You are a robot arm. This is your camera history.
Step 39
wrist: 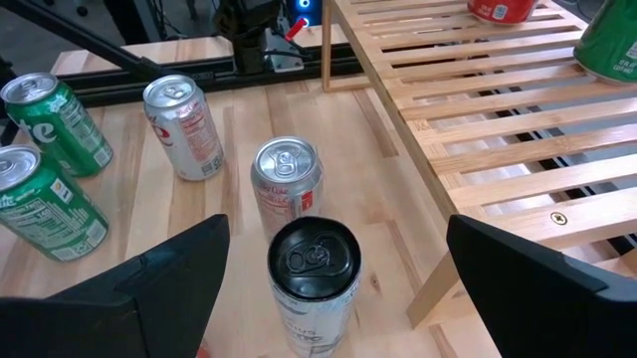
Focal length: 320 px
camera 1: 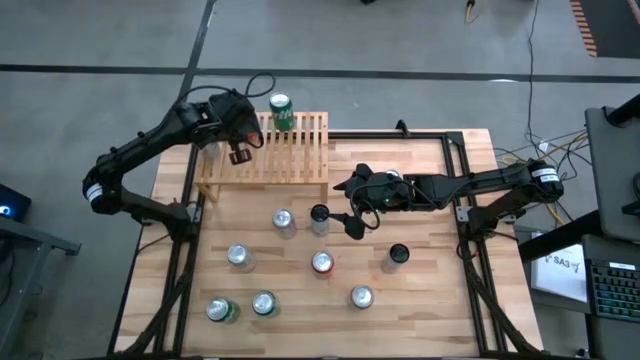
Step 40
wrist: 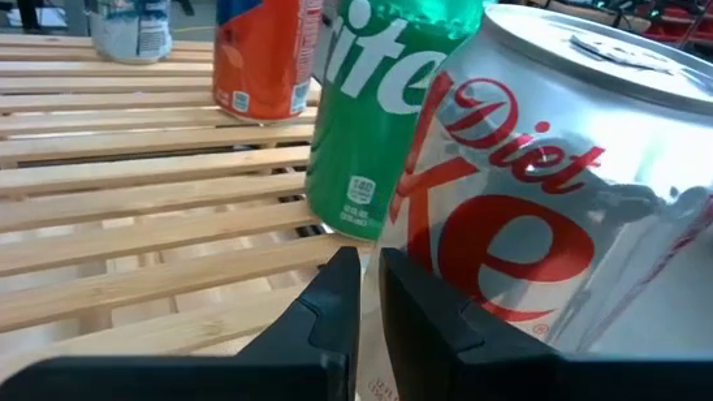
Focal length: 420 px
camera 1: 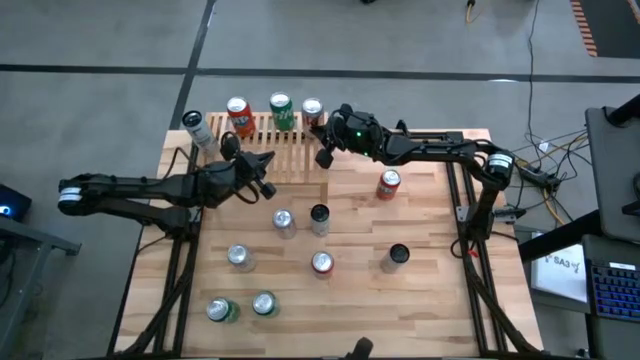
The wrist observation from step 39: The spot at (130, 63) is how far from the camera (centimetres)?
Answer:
47.6 centimeters
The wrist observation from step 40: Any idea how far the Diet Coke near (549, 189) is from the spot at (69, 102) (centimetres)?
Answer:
28.1 centimeters
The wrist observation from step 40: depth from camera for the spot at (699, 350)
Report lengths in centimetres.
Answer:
164.1 centimeters
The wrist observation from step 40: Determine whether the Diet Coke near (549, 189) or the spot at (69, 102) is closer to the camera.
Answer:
the Diet Coke near (549, 189)
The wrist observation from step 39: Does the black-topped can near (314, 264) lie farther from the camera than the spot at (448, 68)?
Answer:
no
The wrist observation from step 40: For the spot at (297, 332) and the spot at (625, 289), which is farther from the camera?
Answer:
the spot at (625, 289)
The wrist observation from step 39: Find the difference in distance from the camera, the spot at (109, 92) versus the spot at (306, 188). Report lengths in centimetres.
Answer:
24.1 centimeters
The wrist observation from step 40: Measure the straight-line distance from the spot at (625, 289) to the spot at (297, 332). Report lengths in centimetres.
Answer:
7.1 centimeters
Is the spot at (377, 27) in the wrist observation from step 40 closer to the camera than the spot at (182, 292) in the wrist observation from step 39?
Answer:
no
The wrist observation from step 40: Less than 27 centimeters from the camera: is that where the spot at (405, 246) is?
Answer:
yes
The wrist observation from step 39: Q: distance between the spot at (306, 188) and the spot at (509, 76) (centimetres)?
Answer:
20.3 centimeters
